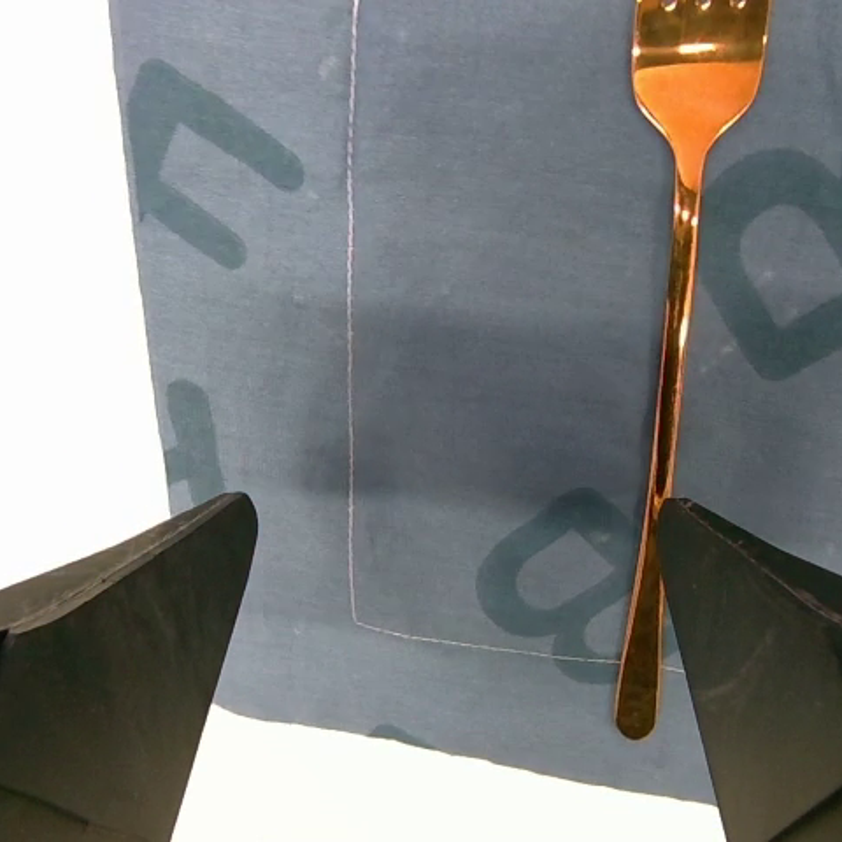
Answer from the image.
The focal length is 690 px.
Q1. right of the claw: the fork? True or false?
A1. True

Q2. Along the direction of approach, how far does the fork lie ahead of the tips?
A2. 5.0 centimetres

